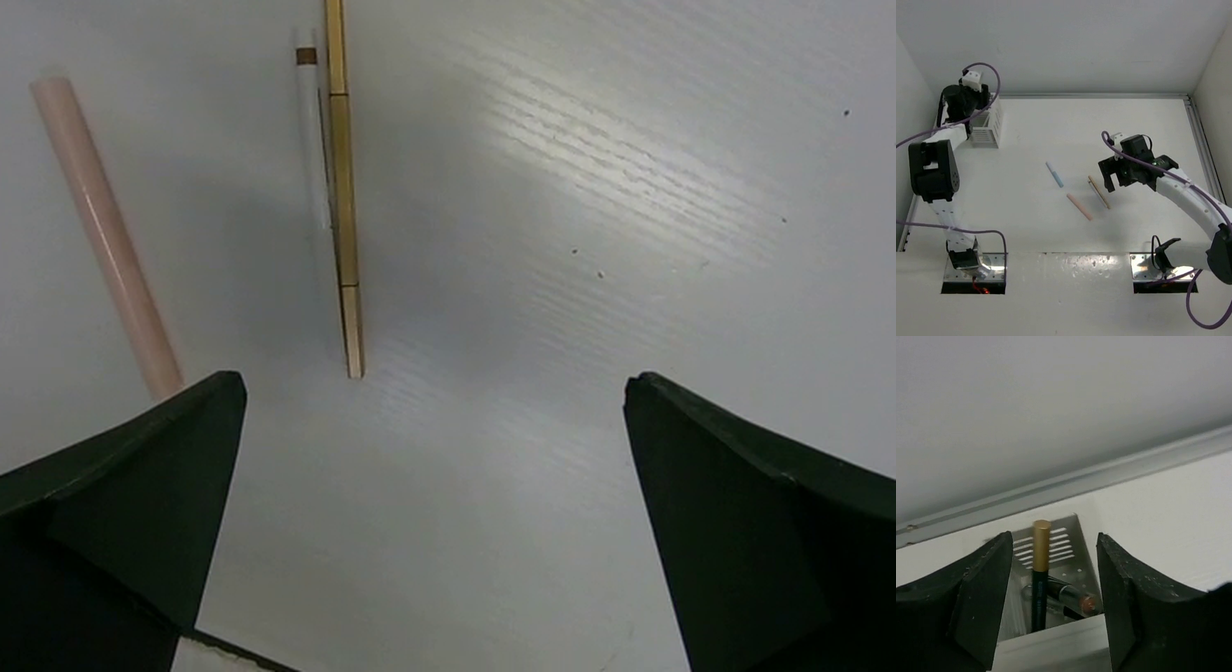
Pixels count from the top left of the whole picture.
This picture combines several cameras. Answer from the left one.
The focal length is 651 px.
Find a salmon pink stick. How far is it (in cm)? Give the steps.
Pixel: (105, 241)
Opposite edges: (91, 243), (128, 228)
Size in pixels = √((128 - 91)² + (243 - 228)²) = 40 px
Real size ≈ 1.6 cm
Distance from the camera = focal length · real size / size in pixels = 651 · 1.6 / 40 = 26.0 cm
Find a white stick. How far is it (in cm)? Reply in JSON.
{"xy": [310, 134], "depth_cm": 24.5}
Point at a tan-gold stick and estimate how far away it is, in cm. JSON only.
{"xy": [340, 183], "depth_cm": 24.7}
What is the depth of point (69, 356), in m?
0.272
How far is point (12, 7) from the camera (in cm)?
23.7
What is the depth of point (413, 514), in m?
0.288
